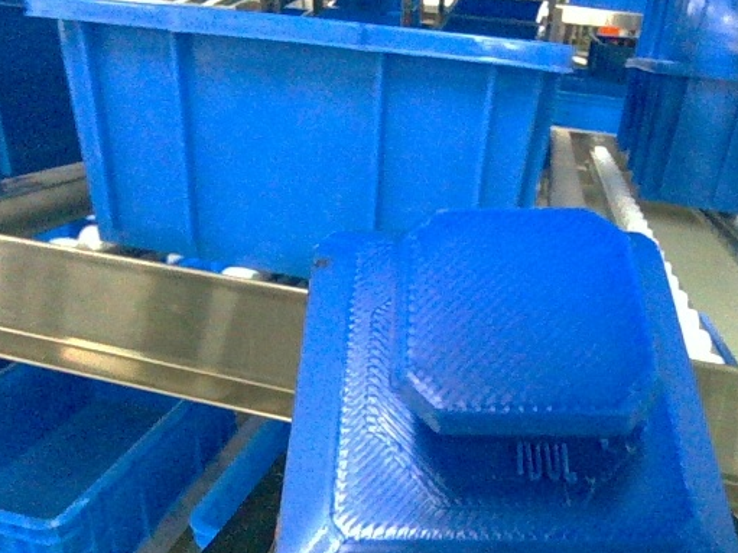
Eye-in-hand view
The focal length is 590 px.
the big blue crate near (328, 142) est. width (millimeters) = 167
nearer of the blue bin near (10, 116) and the big blue crate near (328, 142) = big blue crate
the big blue crate near (328, 142) end-to-end length (millimeters) = 316
